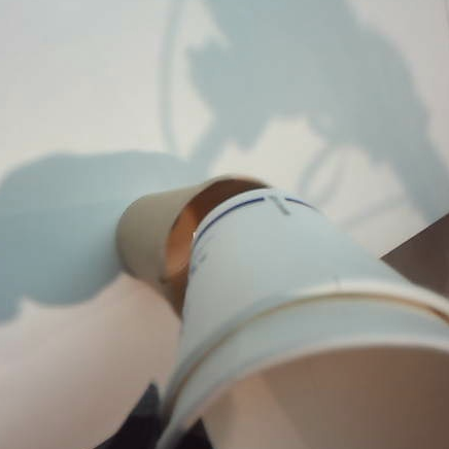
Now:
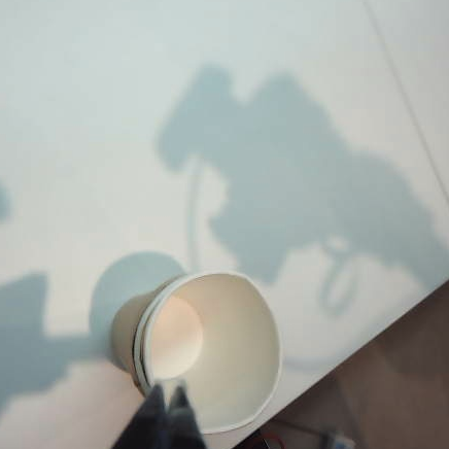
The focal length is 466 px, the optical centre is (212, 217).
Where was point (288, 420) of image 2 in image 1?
hidden
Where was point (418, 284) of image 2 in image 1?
[423, 210]
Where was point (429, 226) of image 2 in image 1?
[444, 150]
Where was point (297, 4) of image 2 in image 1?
out of view
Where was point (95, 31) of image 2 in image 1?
out of view
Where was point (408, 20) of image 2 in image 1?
out of view
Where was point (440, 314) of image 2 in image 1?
hidden
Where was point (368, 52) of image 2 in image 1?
out of view
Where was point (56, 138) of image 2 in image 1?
out of view
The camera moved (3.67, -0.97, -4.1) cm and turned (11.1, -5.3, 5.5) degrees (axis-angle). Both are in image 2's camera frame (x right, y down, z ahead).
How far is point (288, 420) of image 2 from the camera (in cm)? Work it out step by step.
Same point in image 1: hidden, so can't triangulate
Estimated depth ≈ 120.0 cm
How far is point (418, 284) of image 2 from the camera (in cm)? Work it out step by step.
Same point in image 1: (423, 210)
Lens distortion: small
Corrected for the turn = (423, 210) rotated by (-11.1, 5.3, -5.5) degrees = (483, 279)
Shift in x = 483 - 418 = 65 px
Pixels from centre = 483 - 212 = 271 px
Depth = (focal length * move right - pixels from centre * move ahead) / shift = (466 * 3.67 - 271 * (-4.1)) / 65 = (1710.22 - (-1111.1)) / 65 = 2821.32 / 65 = 43.4 cm
